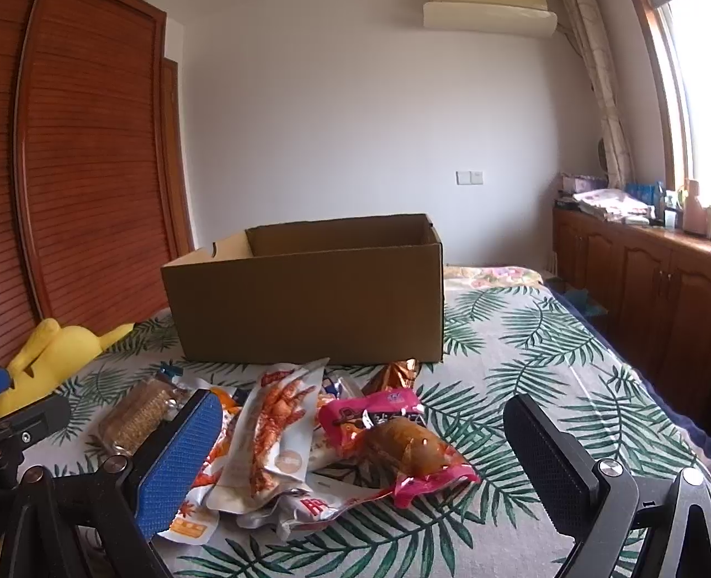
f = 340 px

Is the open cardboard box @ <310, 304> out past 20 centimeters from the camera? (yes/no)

Yes.

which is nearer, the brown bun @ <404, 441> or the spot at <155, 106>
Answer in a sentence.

The brown bun @ <404, 441> and the spot at <155, 106> differ in depth, and the closer of them is the brown bun @ <404, 441>.

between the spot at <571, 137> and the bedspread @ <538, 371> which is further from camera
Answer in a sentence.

Of the spot at <571, 137> and the bedspread @ <538, 371>, the one farther from the camera is the spot at <571, 137>.

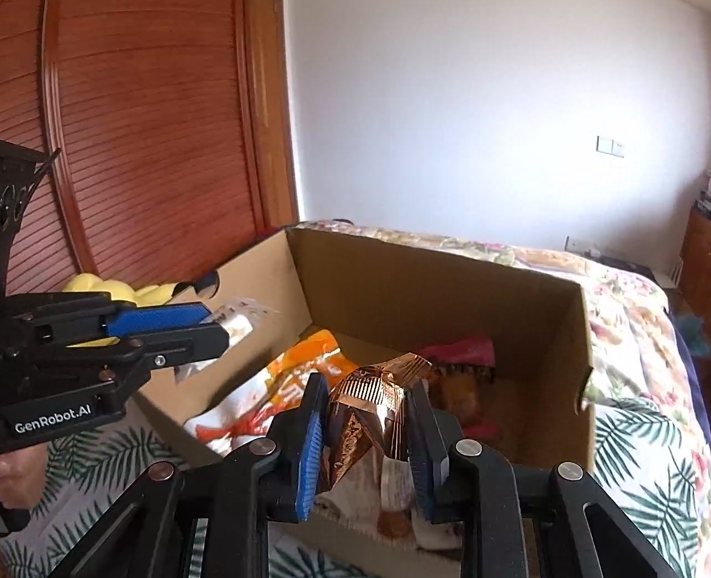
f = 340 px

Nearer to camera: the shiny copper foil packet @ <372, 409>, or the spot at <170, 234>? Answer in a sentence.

Comparing the shiny copper foil packet @ <372, 409> with the spot at <170, 234>, the nearer to the camera is the shiny copper foil packet @ <372, 409>.

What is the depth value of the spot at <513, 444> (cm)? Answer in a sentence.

The camera sees the spot at <513, 444> at a depth of 24.5 centimeters.

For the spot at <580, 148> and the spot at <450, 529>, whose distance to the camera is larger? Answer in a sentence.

Looking at the spot at <580, 148> and the spot at <450, 529>, the one further back is the spot at <580, 148>.

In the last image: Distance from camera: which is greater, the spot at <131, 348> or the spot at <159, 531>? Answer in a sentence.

Comparing the spot at <159, 531> and the spot at <131, 348>, the more distant object is the spot at <131, 348>.

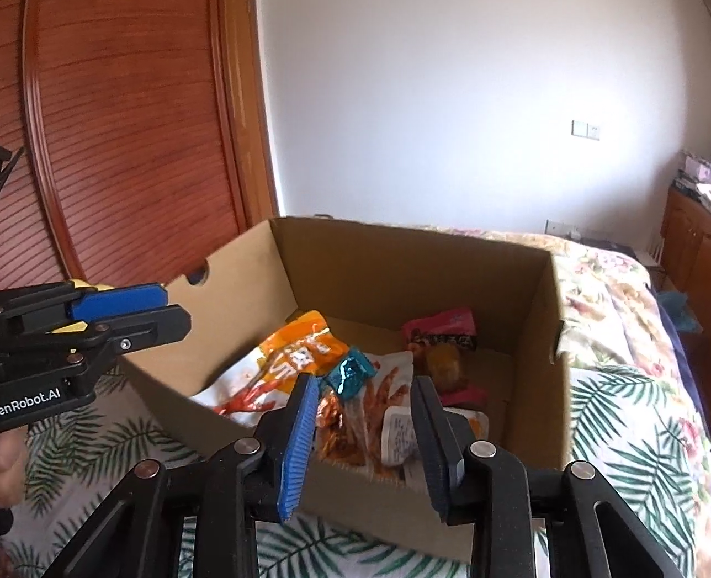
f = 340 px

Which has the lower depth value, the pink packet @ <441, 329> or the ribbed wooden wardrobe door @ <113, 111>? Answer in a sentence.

Measured from the camera, the closer of the pink packet @ <441, 329> and the ribbed wooden wardrobe door @ <113, 111> is the pink packet.

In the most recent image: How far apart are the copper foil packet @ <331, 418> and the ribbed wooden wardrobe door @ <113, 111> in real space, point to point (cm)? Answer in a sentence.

Measured in 3D, the distance from the copper foil packet @ <331, 418> to the ribbed wooden wardrobe door @ <113, 111> is 94.5 centimeters.

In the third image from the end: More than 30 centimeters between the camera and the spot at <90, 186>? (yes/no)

Yes.

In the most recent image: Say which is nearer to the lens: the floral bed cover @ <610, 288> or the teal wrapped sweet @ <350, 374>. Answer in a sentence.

Comparing how far the floral bed cover @ <610, 288> and the teal wrapped sweet @ <350, 374> are from the camera, the nearer is the teal wrapped sweet.

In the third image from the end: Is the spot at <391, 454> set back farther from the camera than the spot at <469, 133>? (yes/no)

No.

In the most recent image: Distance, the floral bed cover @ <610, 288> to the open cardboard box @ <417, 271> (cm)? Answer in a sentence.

The floral bed cover @ <610, 288> and the open cardboard box @ <417, 271> sit about 87.7 centimeters from each other.

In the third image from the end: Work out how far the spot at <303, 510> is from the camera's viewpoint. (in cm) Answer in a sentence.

The estimated depth of the spot at <303, 510> from the camera is 15.7 centimeters.

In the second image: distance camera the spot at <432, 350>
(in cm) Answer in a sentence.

The spot at <432, 350> has a depth from the camera of 31.7 centimeters.

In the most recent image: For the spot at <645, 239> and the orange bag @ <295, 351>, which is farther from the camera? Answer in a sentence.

Of the spot at <645, 239> and the orange bag @ <295, 351>, the camera is farther from the spot at <645, 239>.

